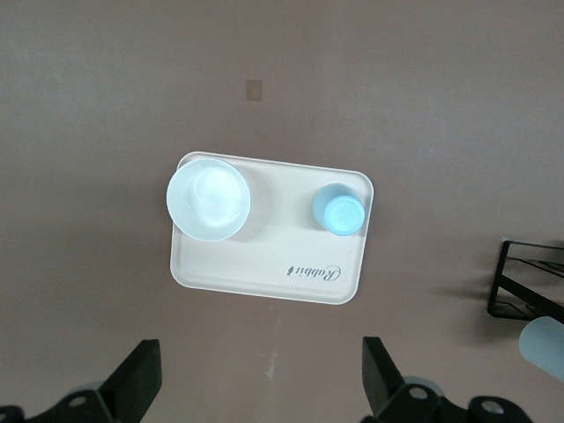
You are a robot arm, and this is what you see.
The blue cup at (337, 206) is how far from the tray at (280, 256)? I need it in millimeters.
It's about 159 mm.
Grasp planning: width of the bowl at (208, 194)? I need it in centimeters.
It measures about 11.8 cm.
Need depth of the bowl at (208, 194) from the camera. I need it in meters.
That's 0.523 m.
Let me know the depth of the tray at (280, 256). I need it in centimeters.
Maybe 56.3 cm.
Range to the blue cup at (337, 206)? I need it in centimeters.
The camera is 44.7 cm from the blue cup at (337, 206).
